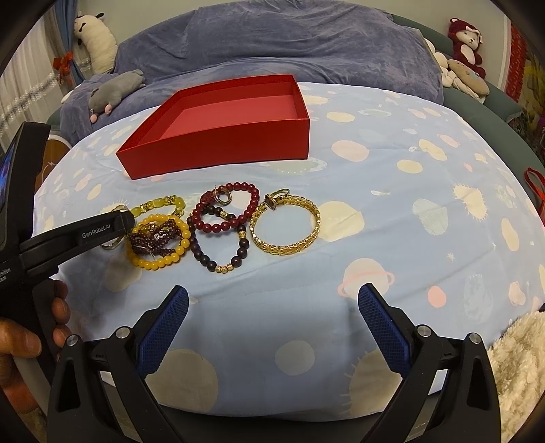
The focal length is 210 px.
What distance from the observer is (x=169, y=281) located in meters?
0.15

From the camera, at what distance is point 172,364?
0.11m

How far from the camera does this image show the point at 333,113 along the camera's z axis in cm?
30.5

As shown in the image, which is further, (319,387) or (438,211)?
(438,211)

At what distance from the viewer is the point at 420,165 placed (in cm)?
21.5

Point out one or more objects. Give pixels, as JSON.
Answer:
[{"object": "orange bead bracelet", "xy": [159, 262]}, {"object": "gold chain bracelet", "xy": [290, 246]}]

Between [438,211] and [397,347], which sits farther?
[438,211]

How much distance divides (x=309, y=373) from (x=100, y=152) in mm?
535

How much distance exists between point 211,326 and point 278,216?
104 mm

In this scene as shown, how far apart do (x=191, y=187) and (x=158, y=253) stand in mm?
82

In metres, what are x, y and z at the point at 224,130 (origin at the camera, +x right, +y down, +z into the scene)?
(-0.050, -0.101, 0.194)

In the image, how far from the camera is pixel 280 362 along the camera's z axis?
4.41 inches

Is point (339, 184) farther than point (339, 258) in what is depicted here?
Yes

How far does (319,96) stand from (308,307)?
0.40 meters

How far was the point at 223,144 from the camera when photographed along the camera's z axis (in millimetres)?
209

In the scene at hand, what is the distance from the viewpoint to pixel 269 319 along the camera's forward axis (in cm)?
12.9

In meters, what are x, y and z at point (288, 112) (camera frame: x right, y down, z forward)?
(0.024, -0.191, 0.308)

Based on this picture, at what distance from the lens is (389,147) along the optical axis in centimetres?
23.8
